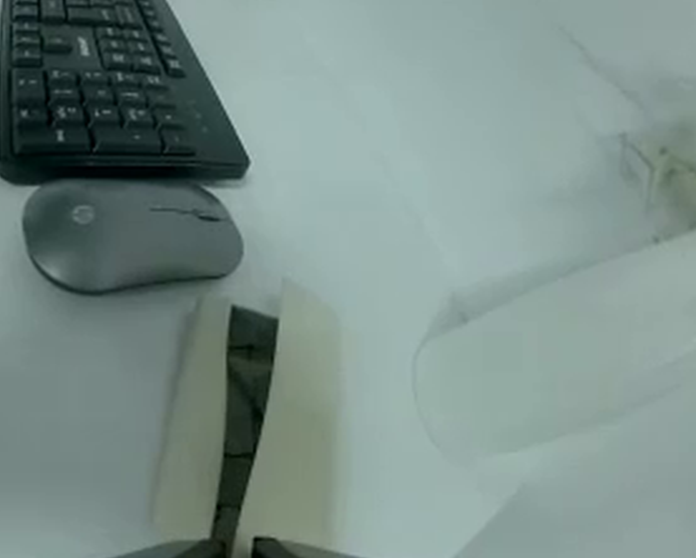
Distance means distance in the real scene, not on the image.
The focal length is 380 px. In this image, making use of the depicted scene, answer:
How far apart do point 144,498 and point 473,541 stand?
22.9 centimetres

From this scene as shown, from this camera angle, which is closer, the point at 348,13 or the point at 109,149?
the point at 109,149

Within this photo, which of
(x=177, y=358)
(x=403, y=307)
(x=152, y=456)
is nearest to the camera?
(x=152, y=456)

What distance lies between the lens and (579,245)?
293 mm

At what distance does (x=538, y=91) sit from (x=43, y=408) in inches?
15.49

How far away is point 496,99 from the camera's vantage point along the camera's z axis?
1.099ft

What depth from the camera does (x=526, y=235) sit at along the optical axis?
0.32 meters

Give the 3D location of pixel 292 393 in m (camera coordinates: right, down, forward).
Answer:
(-0.025, 0.055, 0.177)

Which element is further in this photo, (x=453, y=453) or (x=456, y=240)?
(x=456, y=240)

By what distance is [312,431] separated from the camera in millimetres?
176

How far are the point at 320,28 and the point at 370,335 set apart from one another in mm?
424

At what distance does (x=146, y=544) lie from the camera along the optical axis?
0.10 metres

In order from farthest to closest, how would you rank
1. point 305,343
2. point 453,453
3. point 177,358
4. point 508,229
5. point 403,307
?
point 508,229 → point 403,307 → point 453,453 → point 305,343 → point 177,358

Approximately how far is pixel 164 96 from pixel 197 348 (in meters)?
0.16

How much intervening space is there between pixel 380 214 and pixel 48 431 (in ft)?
0.97

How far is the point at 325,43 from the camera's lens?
469mm

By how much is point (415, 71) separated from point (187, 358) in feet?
1.21

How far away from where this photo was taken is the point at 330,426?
7.41 inches

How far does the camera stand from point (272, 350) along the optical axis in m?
0.18

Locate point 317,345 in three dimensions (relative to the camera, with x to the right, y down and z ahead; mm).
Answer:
(-16, 36, 209)

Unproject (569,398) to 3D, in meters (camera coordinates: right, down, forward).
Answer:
(0.128, 0.061, 0.205)

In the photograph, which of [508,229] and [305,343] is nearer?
[305,343]

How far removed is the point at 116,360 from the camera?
5.12 inches
